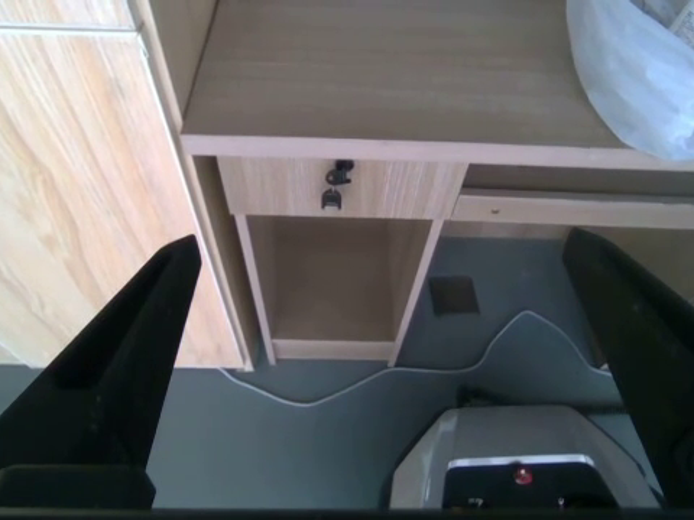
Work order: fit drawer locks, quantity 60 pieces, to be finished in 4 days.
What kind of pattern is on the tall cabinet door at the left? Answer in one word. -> Woodgrain
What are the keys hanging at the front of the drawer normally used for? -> They are used to lock and unlock the drawer.
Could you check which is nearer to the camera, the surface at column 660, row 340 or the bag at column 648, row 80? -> the surface at column 660, row 340
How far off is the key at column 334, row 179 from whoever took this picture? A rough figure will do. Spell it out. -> fifty-four centimetres
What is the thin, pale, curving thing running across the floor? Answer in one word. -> Cable
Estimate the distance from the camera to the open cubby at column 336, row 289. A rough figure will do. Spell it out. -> one hundred seven centimetres
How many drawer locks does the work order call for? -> The work order calls for 60 pieces.
